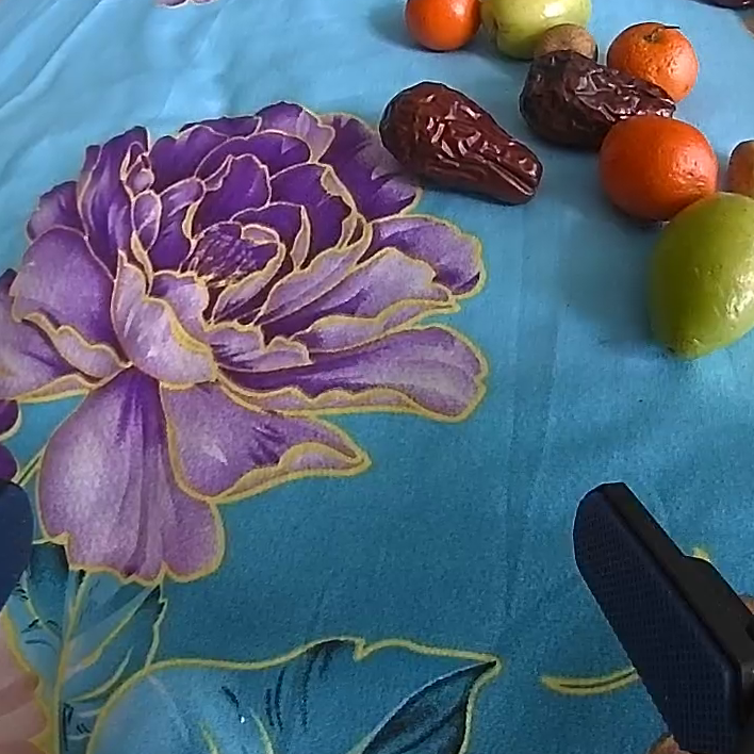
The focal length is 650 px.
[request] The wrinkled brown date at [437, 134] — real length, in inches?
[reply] 2.1 inches
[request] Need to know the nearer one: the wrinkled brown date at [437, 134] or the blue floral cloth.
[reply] the blue floral cloth
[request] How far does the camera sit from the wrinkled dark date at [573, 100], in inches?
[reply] 7.8 inches
